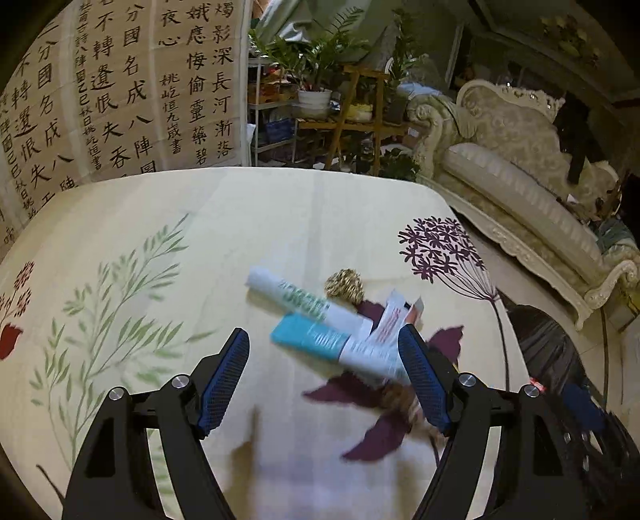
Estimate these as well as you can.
greater camera distance (point [333, 271], point [282, 138])	point [282, 138]
point-to-point distance point [333, 271]–point [154, 260] (inches)	6.5
estimated depth of point [301, 396] (inches)	5.3
closer to viewer point [473, 125] vs point [330, 135]	point [330, 135]
far object point [154, 260] vs point [400, 111]	point [400, 111]
